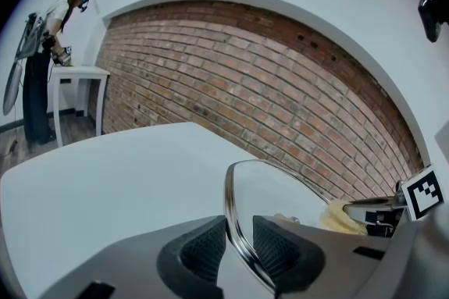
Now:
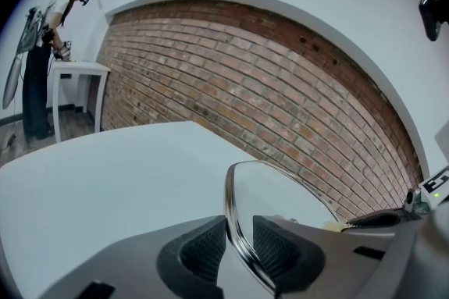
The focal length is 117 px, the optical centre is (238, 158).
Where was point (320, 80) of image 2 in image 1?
[319, 76]
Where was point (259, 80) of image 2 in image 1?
[258, 78]
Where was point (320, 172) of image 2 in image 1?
[322, 170]
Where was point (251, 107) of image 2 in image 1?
[251, 106]
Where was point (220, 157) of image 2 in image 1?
[220, 156]
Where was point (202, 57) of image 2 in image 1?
[201, 57]
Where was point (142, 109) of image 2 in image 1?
[142, 111]
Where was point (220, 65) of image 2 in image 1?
[219, 65]
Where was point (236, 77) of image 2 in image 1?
[235, 77]
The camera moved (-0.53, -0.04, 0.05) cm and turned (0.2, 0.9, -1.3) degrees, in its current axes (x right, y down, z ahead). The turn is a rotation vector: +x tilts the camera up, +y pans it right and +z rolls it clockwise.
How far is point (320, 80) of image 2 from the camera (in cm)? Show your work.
Match in image 1: (319, 76)
Lens distortion: too large to triangulate
Estimated depth ≈ 43.5 cm
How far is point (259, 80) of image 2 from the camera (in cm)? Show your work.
Match in image 1: (258, 78)
Lens distortion: too large to triangulate
Estimated depth ≈ 49.6 cm
